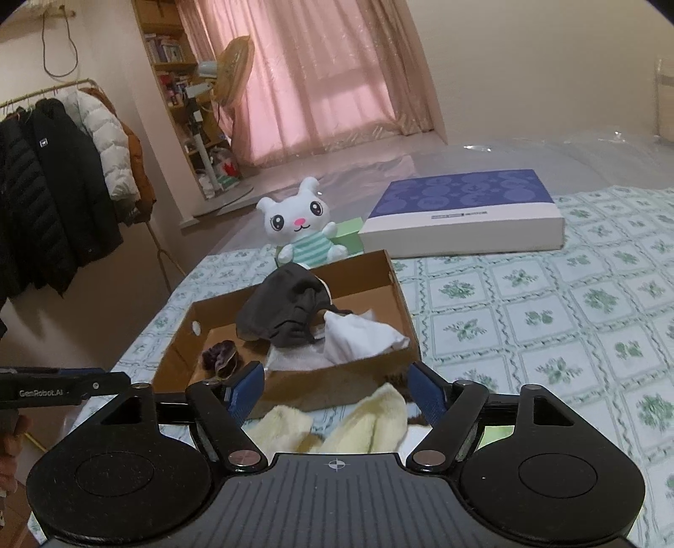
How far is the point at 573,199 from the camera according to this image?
520 millimetres

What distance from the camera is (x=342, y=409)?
0.328 m

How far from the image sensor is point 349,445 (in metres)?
0.248

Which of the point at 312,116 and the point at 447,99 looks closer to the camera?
the point at 447,99

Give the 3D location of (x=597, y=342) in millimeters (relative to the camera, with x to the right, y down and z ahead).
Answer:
(297, 58, 261)

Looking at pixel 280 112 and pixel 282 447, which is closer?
pixel 282 447

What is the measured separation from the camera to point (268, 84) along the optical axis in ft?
5.844

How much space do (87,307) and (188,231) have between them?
29.28 inches

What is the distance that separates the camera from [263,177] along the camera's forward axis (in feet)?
6.173

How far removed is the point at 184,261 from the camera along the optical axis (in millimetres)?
1764

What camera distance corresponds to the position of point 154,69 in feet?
4.420

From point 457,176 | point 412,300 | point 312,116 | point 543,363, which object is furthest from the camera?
point 312,116

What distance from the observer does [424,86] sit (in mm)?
1366

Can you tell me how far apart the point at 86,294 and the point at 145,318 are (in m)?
0.407

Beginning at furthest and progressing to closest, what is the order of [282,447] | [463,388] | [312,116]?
1. [312,116]
2. [282,447]
3. [463,388]

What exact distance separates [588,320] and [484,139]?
3.620 ft

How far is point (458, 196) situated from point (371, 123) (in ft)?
5.146

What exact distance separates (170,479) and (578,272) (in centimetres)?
49.4

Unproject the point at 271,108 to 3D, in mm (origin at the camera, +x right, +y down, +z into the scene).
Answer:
(-438, -1263, 1878)

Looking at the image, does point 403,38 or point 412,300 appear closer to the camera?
point 412,300

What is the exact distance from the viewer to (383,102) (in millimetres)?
1730

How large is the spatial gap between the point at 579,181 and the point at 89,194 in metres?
1.443

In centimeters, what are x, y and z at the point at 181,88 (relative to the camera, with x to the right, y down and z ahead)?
(-109.5, -144.4, 169.8)
